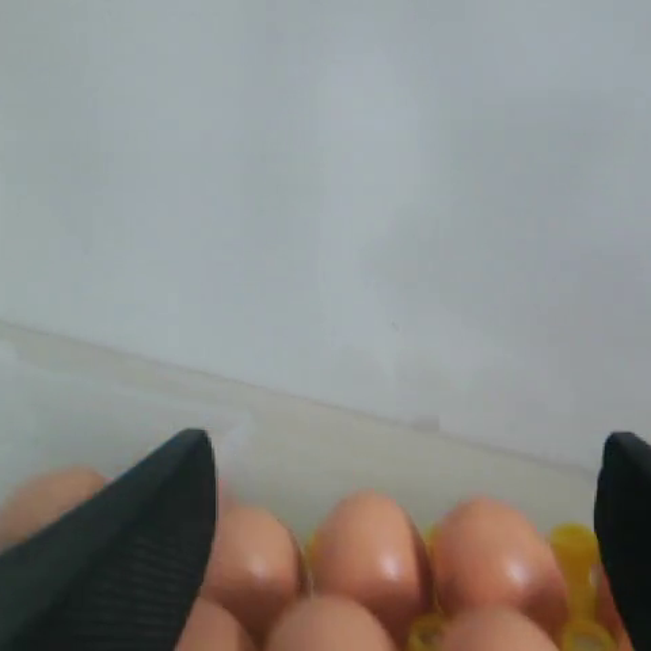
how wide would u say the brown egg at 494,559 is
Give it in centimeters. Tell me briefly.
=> A gripper closing on the brown egg at 494,559 needs an opening of about 4.3 cm.
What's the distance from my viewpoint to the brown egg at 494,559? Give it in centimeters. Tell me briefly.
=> From the viewpoint of this photo, the brown egg at 494,559 is 21.6 cm away.
